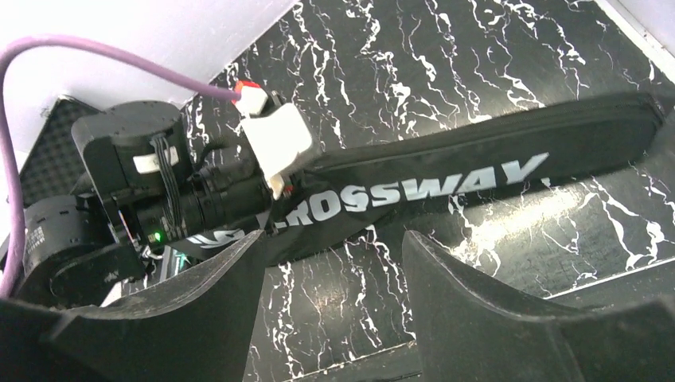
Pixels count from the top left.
1. I want the one farther from the camera, the point at column 232, row 327 or the point at column 636, row 236.
The point at column 636, row 236
2. So how far away from us is the point at column 19, row 258 in this picture?
24.0 cm
3. What's the range from the camera to the point at column 533, row 310?
6.7 cm
4. For this image, determine the depth of the point at column 610, row 251.
36.0 cm
